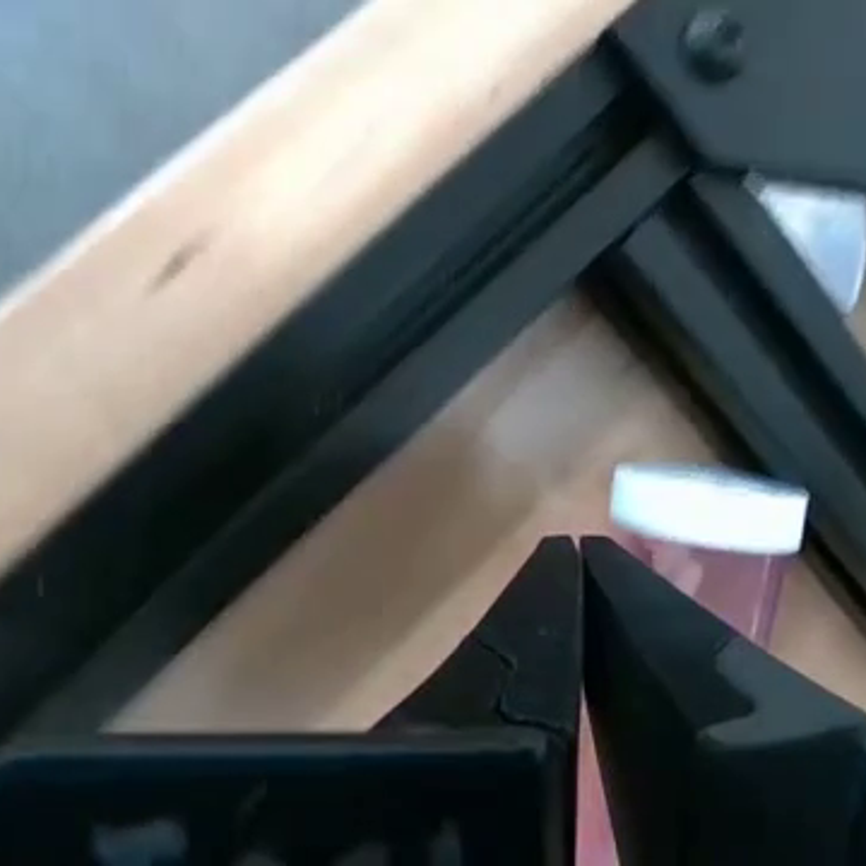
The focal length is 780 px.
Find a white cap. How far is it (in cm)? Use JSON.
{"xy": [703, 506], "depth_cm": 10.9}
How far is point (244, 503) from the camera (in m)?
0.087
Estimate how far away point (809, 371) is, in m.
0.110
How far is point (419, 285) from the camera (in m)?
0.090
